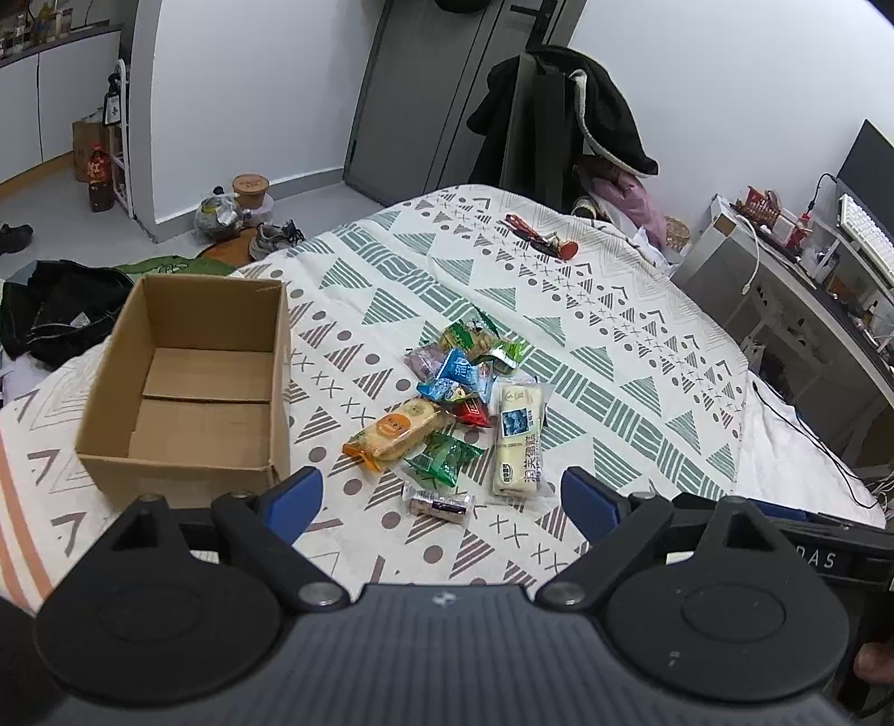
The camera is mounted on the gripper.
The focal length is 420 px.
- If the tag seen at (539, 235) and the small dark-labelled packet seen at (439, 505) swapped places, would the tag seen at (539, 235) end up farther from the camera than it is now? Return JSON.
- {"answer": "no"}
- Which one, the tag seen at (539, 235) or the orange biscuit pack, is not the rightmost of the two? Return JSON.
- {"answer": "the orange biscuit pack"}
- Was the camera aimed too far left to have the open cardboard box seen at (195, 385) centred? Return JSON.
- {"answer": "no"}
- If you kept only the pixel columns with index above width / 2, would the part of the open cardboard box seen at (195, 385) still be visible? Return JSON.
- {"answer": "no"}
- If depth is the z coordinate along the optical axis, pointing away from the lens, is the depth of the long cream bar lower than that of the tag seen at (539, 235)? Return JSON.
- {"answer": "yes"}
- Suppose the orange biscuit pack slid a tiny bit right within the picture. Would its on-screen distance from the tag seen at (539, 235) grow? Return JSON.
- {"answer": "no"}
